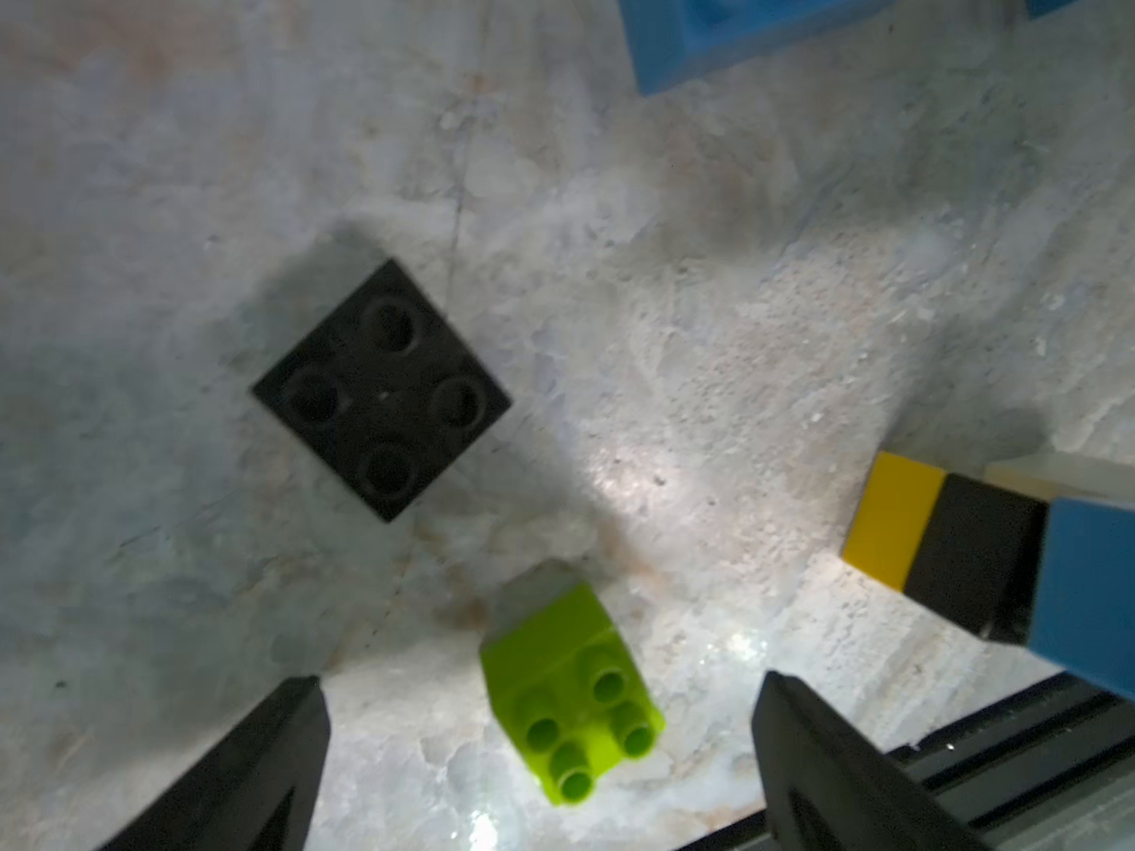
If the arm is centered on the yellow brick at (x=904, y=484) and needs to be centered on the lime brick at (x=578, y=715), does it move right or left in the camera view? left
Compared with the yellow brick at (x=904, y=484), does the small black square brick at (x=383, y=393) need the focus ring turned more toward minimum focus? yes
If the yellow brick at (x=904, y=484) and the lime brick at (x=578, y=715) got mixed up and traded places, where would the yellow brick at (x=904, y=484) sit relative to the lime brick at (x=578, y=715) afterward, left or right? left
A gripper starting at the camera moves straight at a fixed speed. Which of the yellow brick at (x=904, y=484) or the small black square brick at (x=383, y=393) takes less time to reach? the small black square brick
